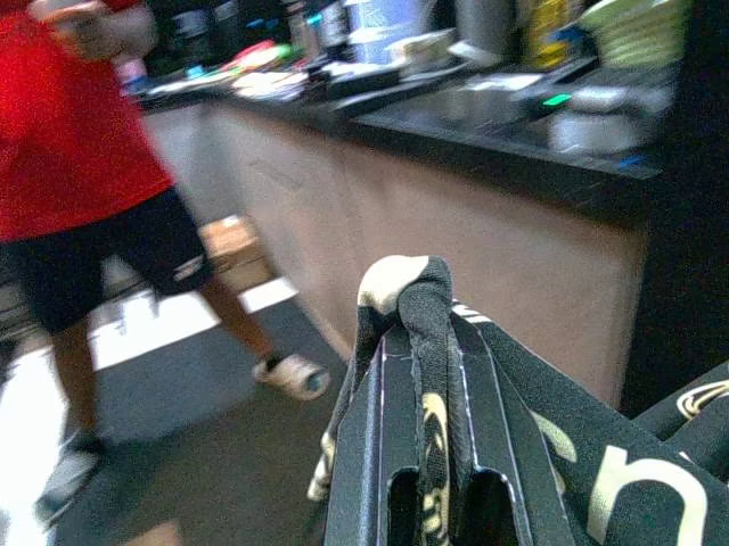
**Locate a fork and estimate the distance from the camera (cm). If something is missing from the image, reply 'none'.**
none

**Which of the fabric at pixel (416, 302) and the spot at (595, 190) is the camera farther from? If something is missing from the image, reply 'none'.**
spot at (595, 190)

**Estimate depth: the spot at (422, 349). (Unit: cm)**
8.4

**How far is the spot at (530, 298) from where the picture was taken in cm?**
56.9

